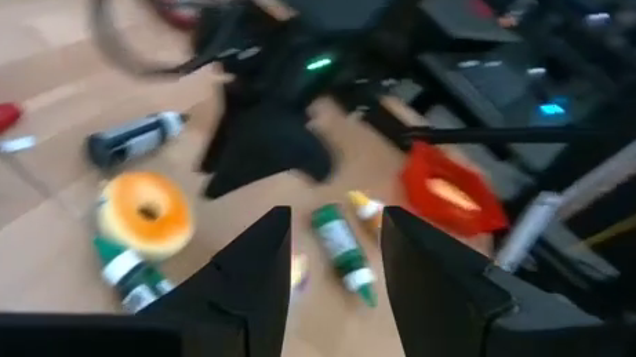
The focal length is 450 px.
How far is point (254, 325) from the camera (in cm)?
6.3
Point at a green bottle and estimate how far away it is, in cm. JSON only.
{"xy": [331, 226], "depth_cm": 49.2}
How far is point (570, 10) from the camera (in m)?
3.096
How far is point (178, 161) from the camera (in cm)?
47.1
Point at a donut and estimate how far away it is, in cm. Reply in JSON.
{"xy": [144, 212], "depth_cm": 38.7}
